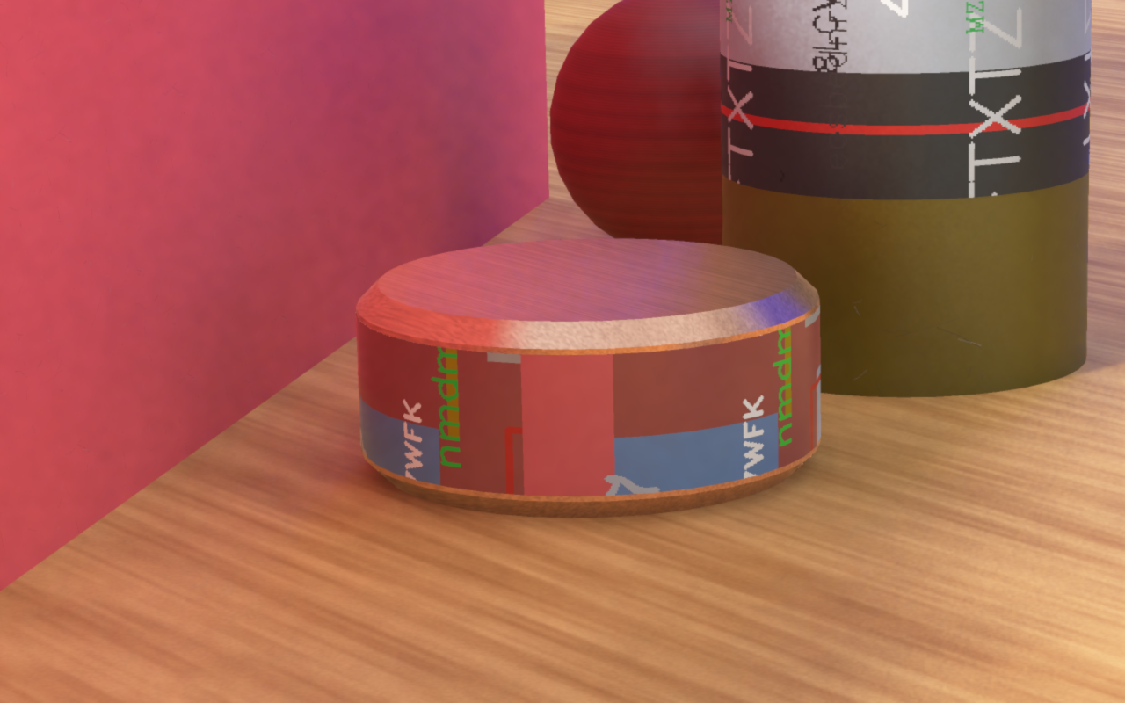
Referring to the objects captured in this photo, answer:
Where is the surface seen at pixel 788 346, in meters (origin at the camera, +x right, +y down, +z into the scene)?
(0.040, -0.001, 0.568)

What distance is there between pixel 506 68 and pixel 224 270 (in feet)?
0.715

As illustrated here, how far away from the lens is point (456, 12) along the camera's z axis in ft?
2.563

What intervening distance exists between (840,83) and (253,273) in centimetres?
12.3

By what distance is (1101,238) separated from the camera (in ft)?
2.628

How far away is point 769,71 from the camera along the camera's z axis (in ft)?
2.103

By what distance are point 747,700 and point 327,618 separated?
0.255ft

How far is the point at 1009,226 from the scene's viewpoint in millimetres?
638

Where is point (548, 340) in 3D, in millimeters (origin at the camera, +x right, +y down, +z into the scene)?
(-2, -2, 551)

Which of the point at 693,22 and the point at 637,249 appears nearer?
the point at 637,249

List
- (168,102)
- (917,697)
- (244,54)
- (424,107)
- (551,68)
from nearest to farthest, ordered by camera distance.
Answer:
1. (917,697)
2. (168,102)
3. (244,54)
4. (424,107)
5. (551,68)

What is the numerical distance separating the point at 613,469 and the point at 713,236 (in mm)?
219

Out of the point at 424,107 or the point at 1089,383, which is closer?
the point at 1089,383

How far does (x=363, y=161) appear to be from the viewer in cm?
71.1

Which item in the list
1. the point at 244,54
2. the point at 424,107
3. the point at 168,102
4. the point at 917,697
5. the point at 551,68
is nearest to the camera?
the point at 917,697

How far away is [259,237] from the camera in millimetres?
645

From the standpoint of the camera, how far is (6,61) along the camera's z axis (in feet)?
1.710

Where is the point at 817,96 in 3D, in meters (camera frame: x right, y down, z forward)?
(0.050, -0.050, 0.634)

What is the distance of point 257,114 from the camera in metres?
0.641

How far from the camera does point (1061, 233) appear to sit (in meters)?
0.648

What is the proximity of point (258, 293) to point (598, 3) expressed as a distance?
703 mm

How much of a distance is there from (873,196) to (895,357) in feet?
0.107
